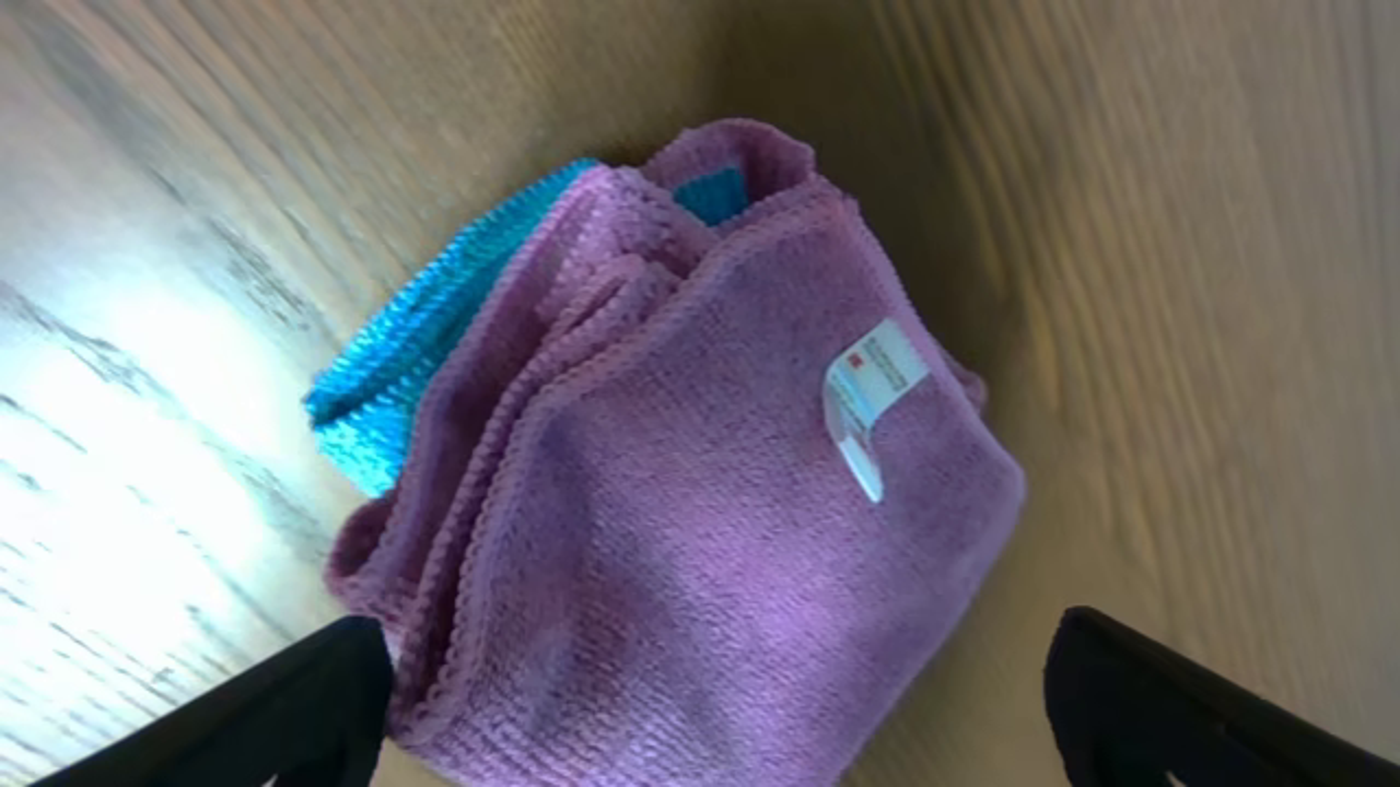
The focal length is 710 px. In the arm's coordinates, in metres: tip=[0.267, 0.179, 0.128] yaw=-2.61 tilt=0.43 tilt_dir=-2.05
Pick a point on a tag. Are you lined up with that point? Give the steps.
Tag: pixel (878, 370)
Spot straight below the gripper: (612, 517)
Error right in the image ≈ 0.061 m
Error up in the image ≈ 0.025 m
Image right, in the arm's axes = (cos(yaw), sin(yaw)) = (cos(-2.61), sin(-2.61)) = (-0.862, -0.507)
Image up, in the arm's axes = (-sin(yaw), cos(yaw)) = (0.507, -0.862)
Move = error right * image right + error up * image up = 0.061 * (-0.862, -0.507) + 0.025 * (0.507, -0.862) = (-0.040, -0.052) m
Goal = tip + move = (0.267, 0.179) + (-0.040, -0.052) = (0.227, 0.127) m
Distance to move = sqrt((-0.040)^2 + (-0.052)^2) = 0.066 m
Lined up (within 0.02 m)? 0.066 >= 0.02, so no
